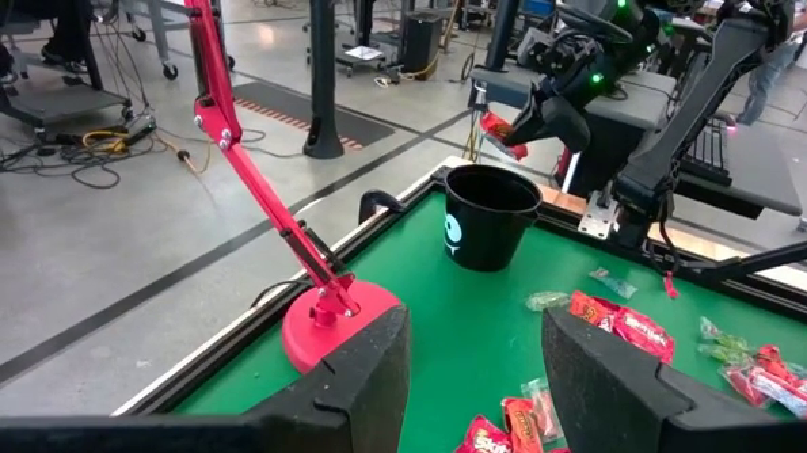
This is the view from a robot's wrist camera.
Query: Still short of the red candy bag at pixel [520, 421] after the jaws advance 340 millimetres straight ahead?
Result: no
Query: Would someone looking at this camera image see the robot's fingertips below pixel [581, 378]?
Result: no
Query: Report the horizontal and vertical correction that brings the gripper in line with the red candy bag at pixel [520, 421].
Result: right by 71 millimetres and down by 258 millimetres
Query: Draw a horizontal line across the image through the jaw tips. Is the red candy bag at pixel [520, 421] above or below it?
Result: below
